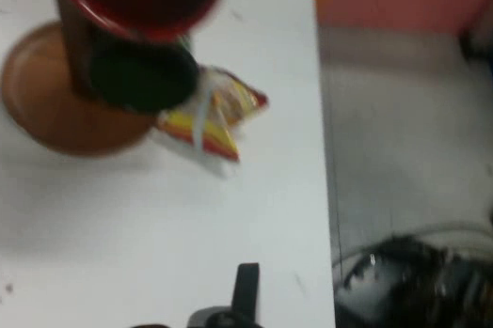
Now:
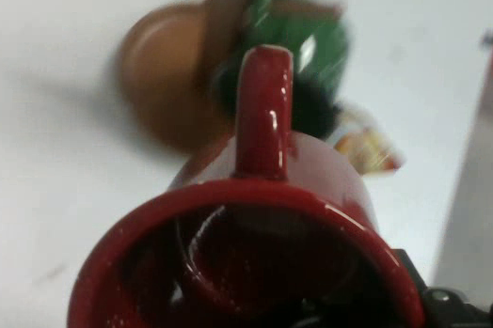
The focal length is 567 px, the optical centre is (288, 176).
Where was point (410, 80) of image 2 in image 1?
[258, 33]
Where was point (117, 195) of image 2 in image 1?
[41, 201]
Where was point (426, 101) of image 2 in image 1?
[277, 46]
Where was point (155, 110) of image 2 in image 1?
[49, 122]
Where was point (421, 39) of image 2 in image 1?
out of view
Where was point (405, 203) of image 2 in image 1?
[288, 129]
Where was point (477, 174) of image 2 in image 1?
[364, 116]
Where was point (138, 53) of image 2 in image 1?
[16, 80]
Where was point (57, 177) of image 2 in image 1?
out of view
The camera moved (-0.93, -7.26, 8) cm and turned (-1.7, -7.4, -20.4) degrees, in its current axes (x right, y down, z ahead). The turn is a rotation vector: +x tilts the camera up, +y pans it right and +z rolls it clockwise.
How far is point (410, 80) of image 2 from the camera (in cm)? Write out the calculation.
Same point in image 1: (258, 33)
Lens distortion: small
Corrected for the turn = (258, 33) rotated by (1.7, 7.4, 20.4) degrees = (385, 26)
Shift in y = 26 − 80 = -54 px
Pixels from centre = 26 − 176 = -150 px
Depth = (focal length × move down − pixels from centre × move ahead) ÷ shift = (567 × (-7.26) − (-150) × 8) ÷ (-54) = (-4116.42 − (-1200)) ÷ (-54) = -2916.42 ÷ (-54) = 54.0 cm
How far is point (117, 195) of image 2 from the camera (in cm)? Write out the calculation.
Same point in image 1: (41, 201)
Lens distortion: small
Corrected for the turn = (41, 201) rotated by (1.7, 7.4, 20.4) degrees = (132, 113)
Shift in y = 113 − 195 = -82 px
Pixels from centre = 113 − 176 = -63 px
Depth = (focal length × move down − pixels from centre × move ahead) ÷ shift = (567 × (-7.26) − (-63) × 8) ÷ (-82) = (-4116.42 − (-504)) ÷ (-82) = -3612.42 ÷ (-82) = 44.1 cm
